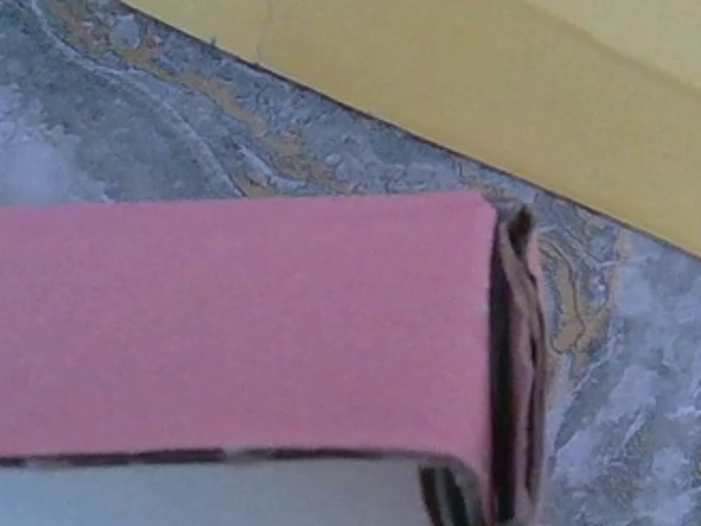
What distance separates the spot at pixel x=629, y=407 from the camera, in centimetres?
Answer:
14.8
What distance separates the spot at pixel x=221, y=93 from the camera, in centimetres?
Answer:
15.2
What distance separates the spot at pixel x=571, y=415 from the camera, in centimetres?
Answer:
14.8
